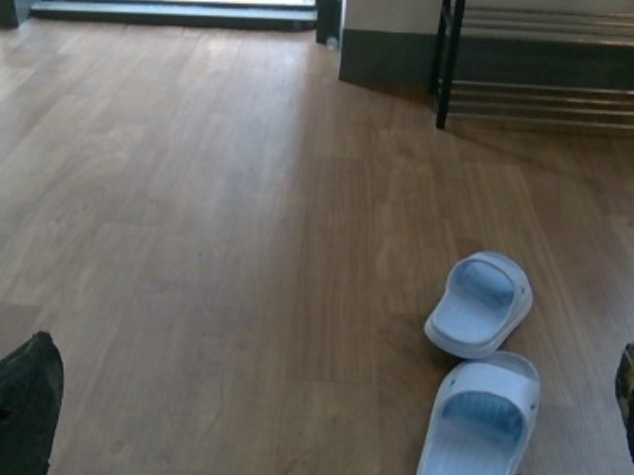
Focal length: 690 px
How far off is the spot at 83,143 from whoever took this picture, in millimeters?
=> It's roughly 1244 millimeters from the lens.
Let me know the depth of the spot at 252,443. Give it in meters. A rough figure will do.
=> Close to 0.69 meters.
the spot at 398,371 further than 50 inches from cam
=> Nope.
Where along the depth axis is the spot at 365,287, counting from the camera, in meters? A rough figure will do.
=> I'd estimate 0.90 meters.
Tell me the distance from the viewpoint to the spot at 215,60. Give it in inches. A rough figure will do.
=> Somewhere near 63 inches.
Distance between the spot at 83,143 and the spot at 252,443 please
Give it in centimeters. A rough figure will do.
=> Around 76 centimeters.
